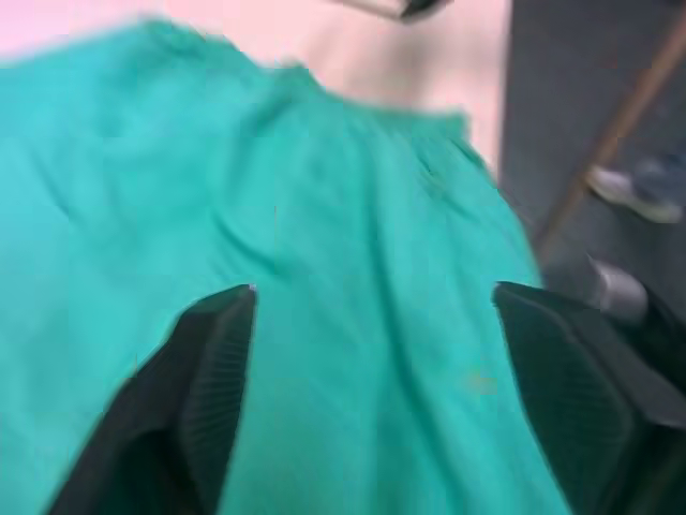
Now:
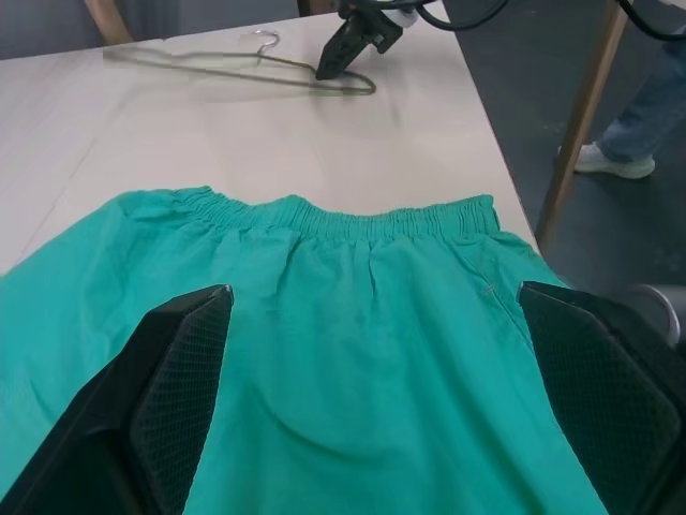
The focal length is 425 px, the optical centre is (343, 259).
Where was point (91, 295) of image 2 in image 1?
[98, 92]
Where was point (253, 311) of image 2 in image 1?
[229, 141]
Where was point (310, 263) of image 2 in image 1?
[293, 122]
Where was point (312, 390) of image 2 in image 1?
[255, 209]
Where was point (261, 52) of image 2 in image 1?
out of view
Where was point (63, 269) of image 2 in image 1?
[80, 67]
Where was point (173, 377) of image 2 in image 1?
on the gripper
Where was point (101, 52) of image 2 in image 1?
out of view
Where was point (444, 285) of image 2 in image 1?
[398, 168]
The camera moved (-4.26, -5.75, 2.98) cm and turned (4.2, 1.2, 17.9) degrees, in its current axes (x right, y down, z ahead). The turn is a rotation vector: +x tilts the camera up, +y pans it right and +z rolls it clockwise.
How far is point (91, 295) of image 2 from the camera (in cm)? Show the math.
In image 1: (98, 92)
Lens distortion: small
With the camera's turn undone = (98, 92) rotated by (-4.2, -1.2, -17.9) degrees = (56, 208)
Shift in y = 208 - 295 = -87 px
Pixels from centre = 208 - 259 = -51 px
Depth = (focal length * move down - pixels from centre * move ahead) / shift = (425 * (-5.75) - (-51) * 2.98) / (-87) = (-2443.75 - (-151.98)) / (-87) = -2291.77 / (-87) = 26.3 cm
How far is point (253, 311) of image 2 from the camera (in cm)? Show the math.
In image 1: (229, 141)
Lens distortion: small
With the camera's turn undone = (229, 141) rotated by (-4.2, -1.2, -17.9) degrees = (195, 214)
Shift in y = 214 - 311 = -97 px
Pixels from centre = 214 - 259 = -45 px
Depth = (focal length * move down - pixels from centre * move ahead) / shift = (425 * (-5.75) - (-45) * 2.98) / (-97) = (-2443.75 - (-134.1)) / (-97) = -2309.65 / (-97) = 23.8 cm
